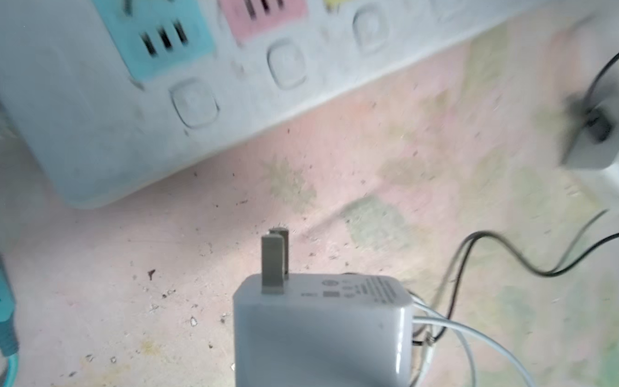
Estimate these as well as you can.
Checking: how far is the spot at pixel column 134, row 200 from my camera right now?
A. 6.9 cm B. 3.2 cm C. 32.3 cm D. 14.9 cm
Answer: D. 14.9 cm
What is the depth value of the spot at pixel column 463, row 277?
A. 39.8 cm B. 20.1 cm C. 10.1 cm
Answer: B. 20.1 cm
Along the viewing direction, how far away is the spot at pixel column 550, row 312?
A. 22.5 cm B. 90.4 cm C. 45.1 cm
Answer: A. 22.5 cm
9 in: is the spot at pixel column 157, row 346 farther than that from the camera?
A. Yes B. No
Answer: B. No
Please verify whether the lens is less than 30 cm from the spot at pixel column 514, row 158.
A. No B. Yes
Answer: B. Yes
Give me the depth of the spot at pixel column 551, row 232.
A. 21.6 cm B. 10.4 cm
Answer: A. 21.6 cm
